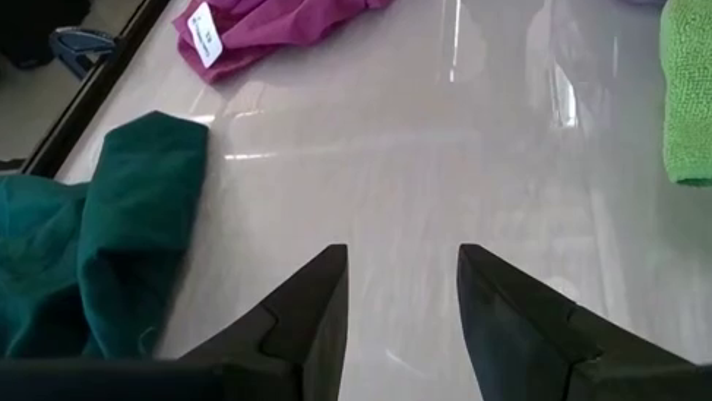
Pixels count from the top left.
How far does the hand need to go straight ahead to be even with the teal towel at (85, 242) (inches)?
5.1
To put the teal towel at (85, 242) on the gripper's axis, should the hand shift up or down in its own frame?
down
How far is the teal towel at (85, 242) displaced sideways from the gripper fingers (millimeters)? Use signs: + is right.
-161
